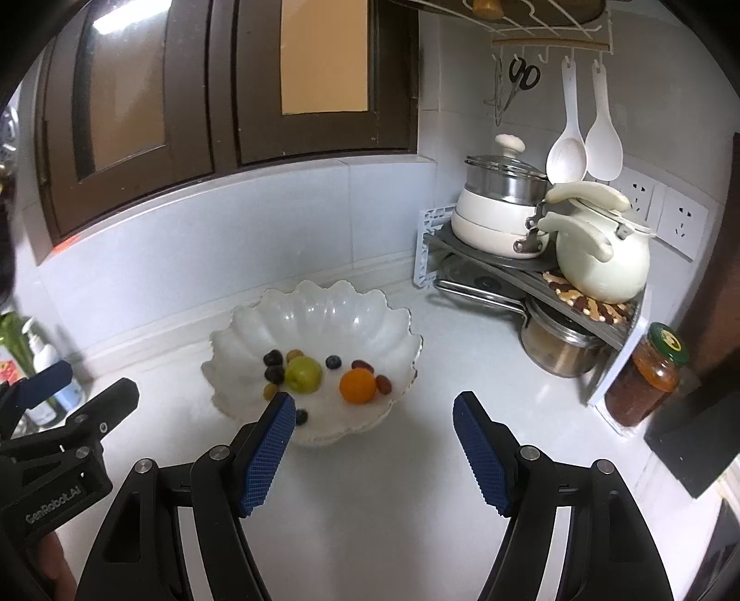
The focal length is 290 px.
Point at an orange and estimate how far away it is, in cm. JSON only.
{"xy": [358, 383], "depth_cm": 33.4}
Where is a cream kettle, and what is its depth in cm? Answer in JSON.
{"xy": [602, 249], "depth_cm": 22.6}
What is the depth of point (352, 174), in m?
0.436
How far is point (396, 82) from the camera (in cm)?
41.9
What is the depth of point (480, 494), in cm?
25.1
